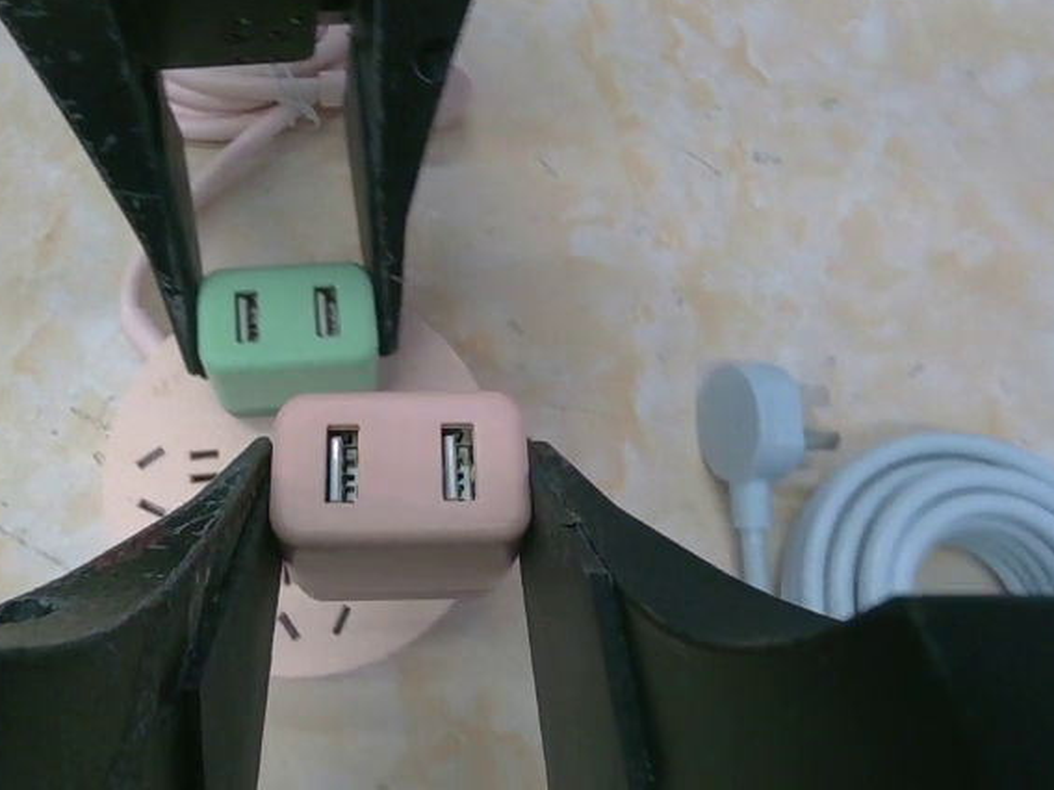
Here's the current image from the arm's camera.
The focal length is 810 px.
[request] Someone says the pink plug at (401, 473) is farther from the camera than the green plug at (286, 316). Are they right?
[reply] No
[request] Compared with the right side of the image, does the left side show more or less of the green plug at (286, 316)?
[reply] More
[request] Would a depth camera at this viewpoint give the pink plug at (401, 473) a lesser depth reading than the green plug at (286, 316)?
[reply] Yes
